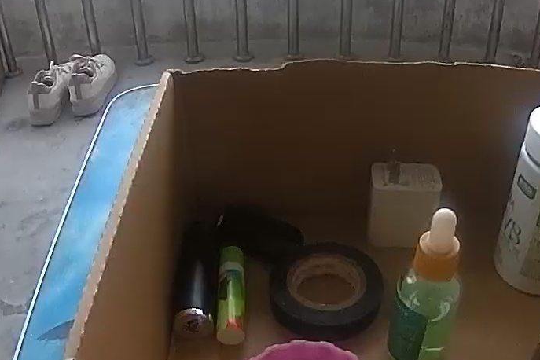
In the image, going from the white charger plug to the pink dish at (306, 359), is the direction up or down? down
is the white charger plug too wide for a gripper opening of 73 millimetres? no
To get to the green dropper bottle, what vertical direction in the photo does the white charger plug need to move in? down
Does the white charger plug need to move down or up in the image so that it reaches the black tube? down
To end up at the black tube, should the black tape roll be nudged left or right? left
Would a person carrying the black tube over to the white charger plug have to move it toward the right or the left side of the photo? right
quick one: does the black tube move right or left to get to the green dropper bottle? right
